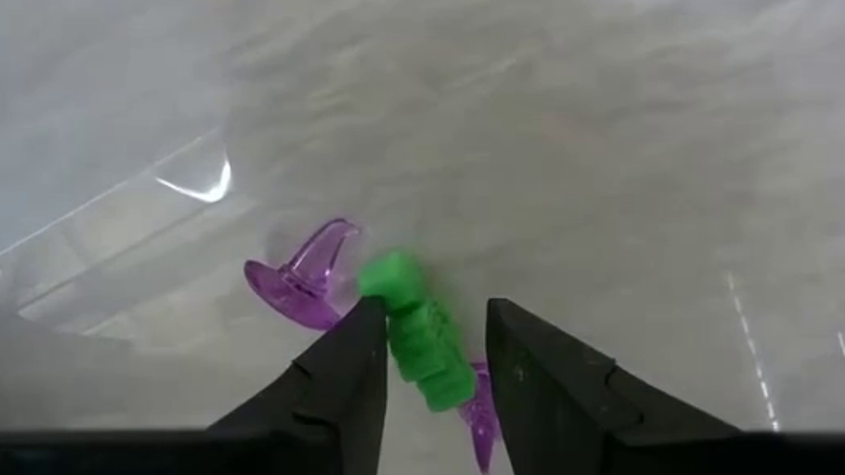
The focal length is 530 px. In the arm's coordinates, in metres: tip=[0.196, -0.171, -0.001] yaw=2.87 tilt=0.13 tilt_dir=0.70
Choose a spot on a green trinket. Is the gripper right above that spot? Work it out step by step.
Green trinket: at (414, 339)
Where the gripper would land: (439, 320)
Error right in the image ~ -0.005 m
Error up in the image ~ -0.002 m
Image right, in the arm's axes = (cos(yaw), sin(yaw)) = (cos(2.87), sin(2.87)) = (-0.963, 0.268)
Image up, in the arm's axes = (-sin(yaw), cos(yaw)) = (-0.268, -0.963)
Move = error right * image right + error up * image up = -0.005 * (-0.963, 0.268) + (-0.002) * (-0.268, -0.963) = (0.005, 0.001) m
Target = tip + move = (0.196, -0.171) + (0.005, 0.001) = (0.201, -0.170) m
Distance to move = sqrt(0.005**2 + 0.001**2) = 0.005 m
Lined up (within 0.02 m)? 0.005 < 0.02, so yes
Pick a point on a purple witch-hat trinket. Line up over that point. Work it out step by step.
Purple witch-hat trinket: at (302, 276)
Where the gripper would land: (439, 320)
Error right in the image ~ -0.030 m
Error up in the image ~ 0.004 m
Image right, in the arm's axes = (cos(yaw), sin(yaw)) = (cos(2.87), sin(2.87)) = (-0.963, 0.268)
Image up, in the arm's axes = (-sin(yaw), cos(yaw)) = (-0.268, -0.963)
Move = error right * image right + error up * image up = -0.030 * (-0.963, 0.268) + 0.004 * (-0.268, -0.963) = (0.028, -0.012) m
Target = tip + move = (0.196, -0.171) + (0.028, -0.012) = (0.224, -0.183) m
Distance to move = sqrt(0.028**2 + (-0.012)**2) = 0.030 m
Already lined up (within 0.02 m)? 0.030 >= 0.02, so no
